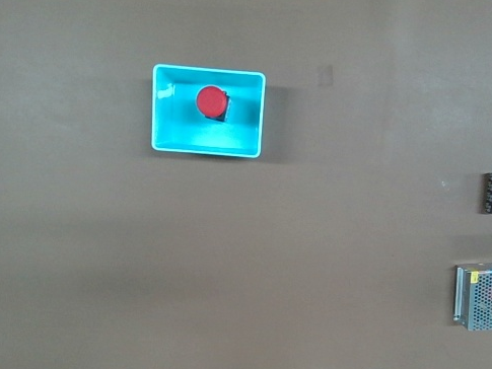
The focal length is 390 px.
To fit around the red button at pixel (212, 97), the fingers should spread four centimetres.
